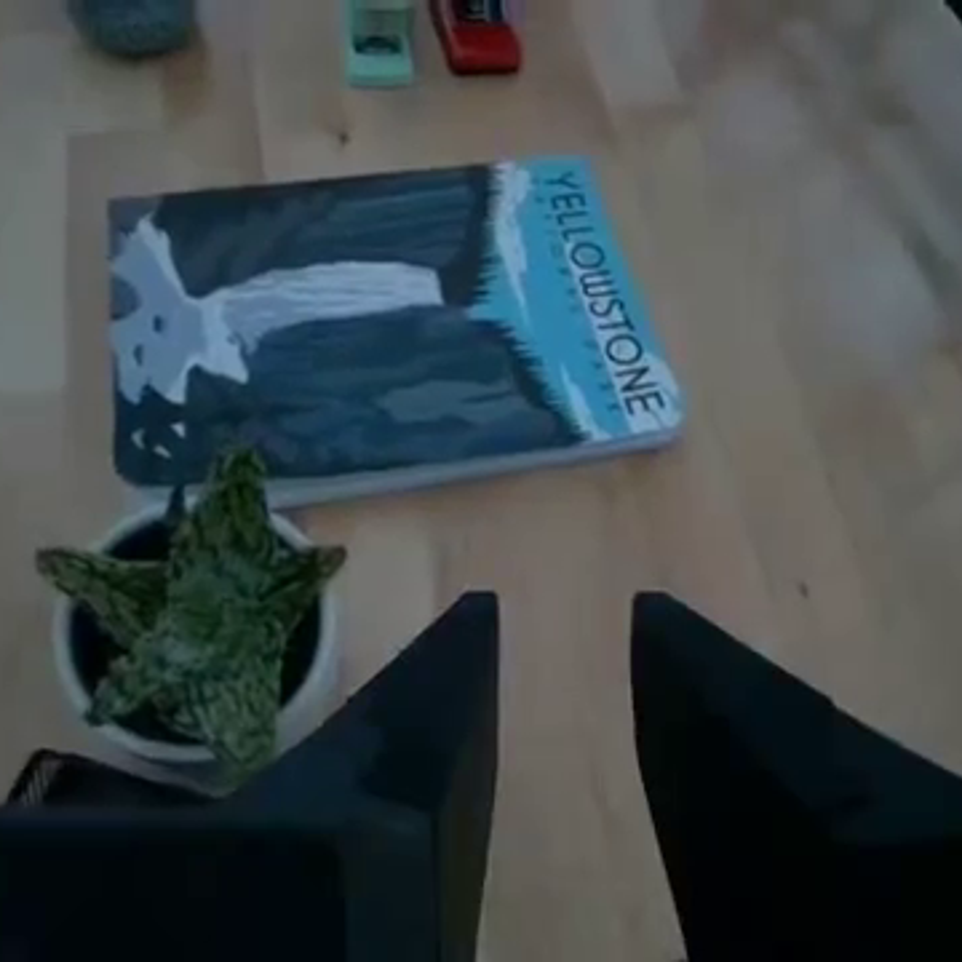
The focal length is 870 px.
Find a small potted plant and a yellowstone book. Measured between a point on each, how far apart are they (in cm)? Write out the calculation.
Small potted plant: at (196, 629), depth: about 22.1 cm
Yellowstone book: at (380, 319), depth: about 36.7 cm
Offset in the image plane: about 11.0 cm
Depth offset = 36.7 - 22.1 = 14.6 cm
Total distance = sqrt(offset in the image plane^2 + depth offset^2) = sqrt(11.0^2 + 14.6^2) = 18.3 cm
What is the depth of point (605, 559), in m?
0.331
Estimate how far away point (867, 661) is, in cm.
32.4
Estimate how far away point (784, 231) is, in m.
0.415
